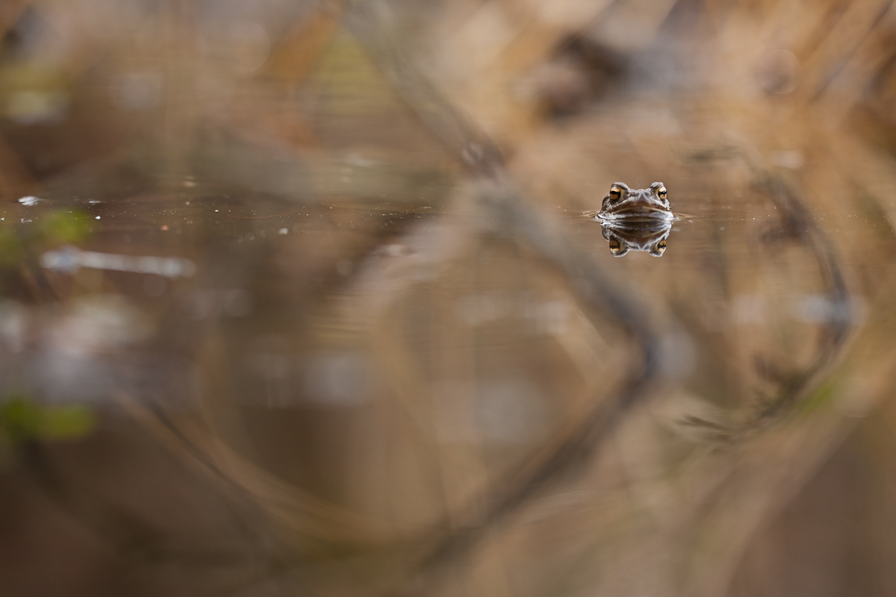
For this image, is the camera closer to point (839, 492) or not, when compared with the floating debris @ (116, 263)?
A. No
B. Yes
B. Yes
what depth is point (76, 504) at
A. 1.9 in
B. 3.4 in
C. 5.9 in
C. 5.9 in
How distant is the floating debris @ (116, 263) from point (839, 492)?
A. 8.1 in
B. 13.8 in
A. 8.1 in
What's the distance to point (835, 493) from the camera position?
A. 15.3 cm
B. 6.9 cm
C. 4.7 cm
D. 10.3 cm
A. 15.3 cm
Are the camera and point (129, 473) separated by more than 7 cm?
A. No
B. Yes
B. Yes
